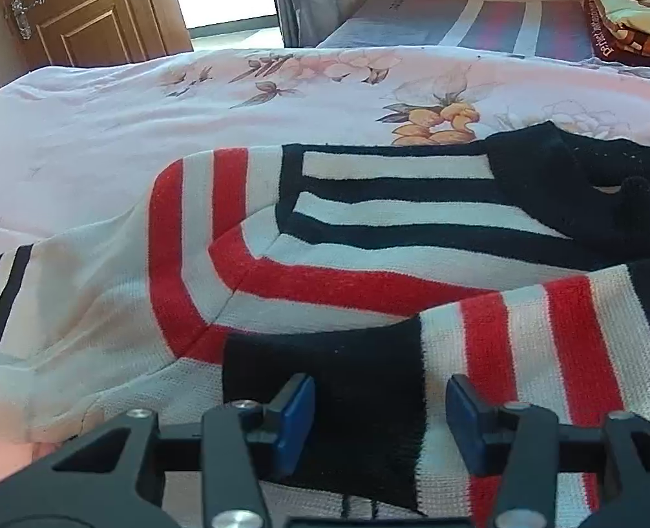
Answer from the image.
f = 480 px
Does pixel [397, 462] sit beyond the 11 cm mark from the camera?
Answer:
Yes.
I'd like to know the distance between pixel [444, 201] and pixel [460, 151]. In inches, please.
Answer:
Around 1.7 in.
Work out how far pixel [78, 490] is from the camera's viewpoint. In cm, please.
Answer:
Around 6.1 cm.
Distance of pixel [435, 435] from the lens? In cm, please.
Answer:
Around 15.3 cm.
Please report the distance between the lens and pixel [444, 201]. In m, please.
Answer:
Around 0.245 m.
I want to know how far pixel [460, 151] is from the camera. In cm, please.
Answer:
Around 26.9 cm.
